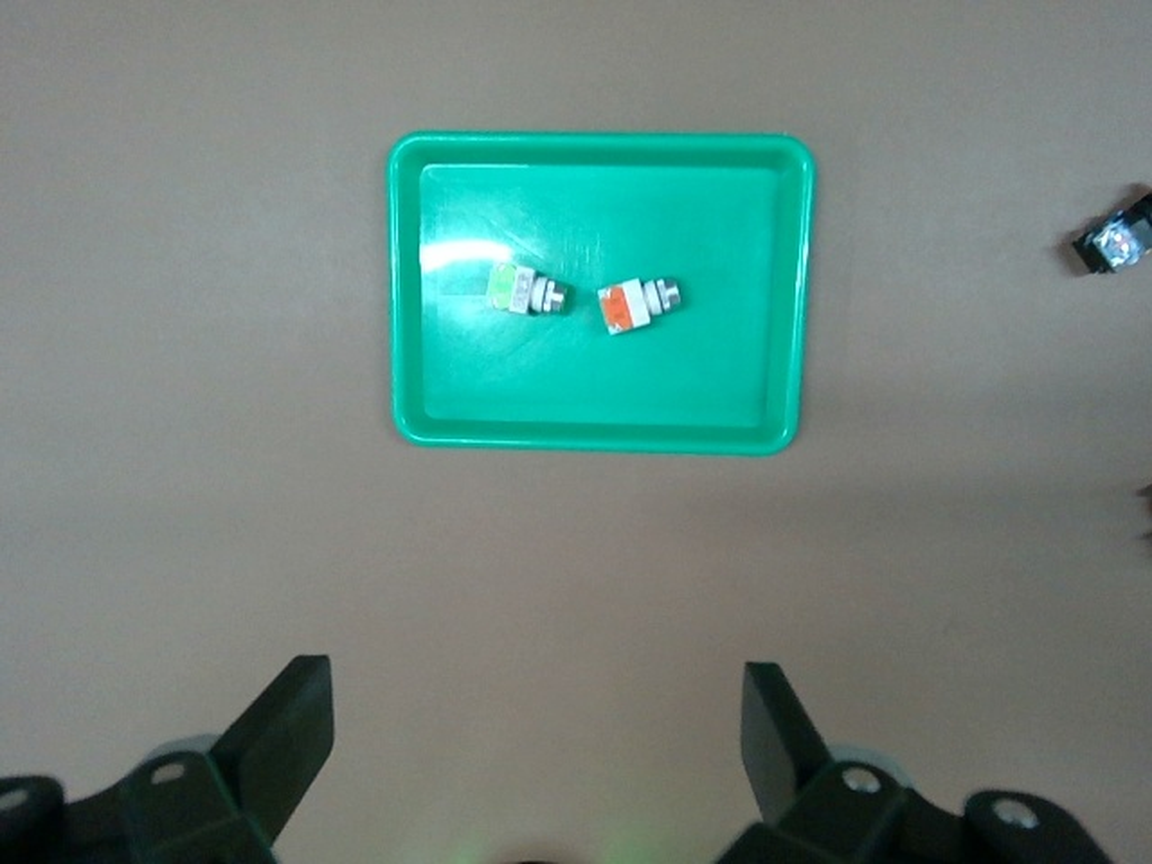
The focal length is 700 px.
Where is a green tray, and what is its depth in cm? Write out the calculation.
Location: (710, 211)
Edges: (392, 286), (804, 295)
Size in the image = √((804 - 392)² + (295 - 286)²) = 412 px
True size ≈ 33.6 cm
Distance from the camera = focal length × true size / size in the image = 700 × 33.6 / 412 = 57.1 cm
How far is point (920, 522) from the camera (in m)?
0.61
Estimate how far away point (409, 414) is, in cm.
59.7
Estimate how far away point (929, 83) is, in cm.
54.8
